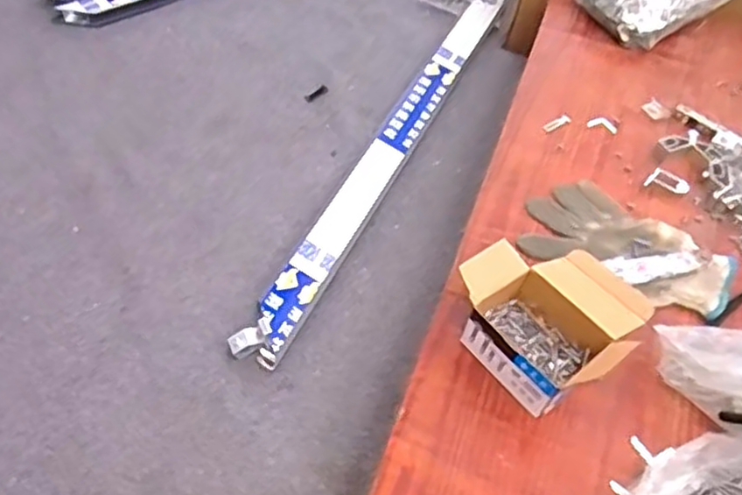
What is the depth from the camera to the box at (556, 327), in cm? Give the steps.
Edges: (481, 250), (603, 376)
True size across the view ≈ 17.9 cm
Size in pixels = √((603 - 481)² + (376 - 250)²) = 175 px
Focal length ≈ 690 px
Depth = focal length · true size / size in pixels = 690 · 17.9 / 175 = 70.6 cm
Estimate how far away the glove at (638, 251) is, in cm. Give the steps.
Edges: (524, 205), (731, 284)
True size across the view ≈ 25.4 cm
Size in pixels = √((731 - 524)² + (284 - 205)²) = 222 px
Depth = focal length · true size / size in pixels = 690 · 25.4 / 222 = 78.9 cm
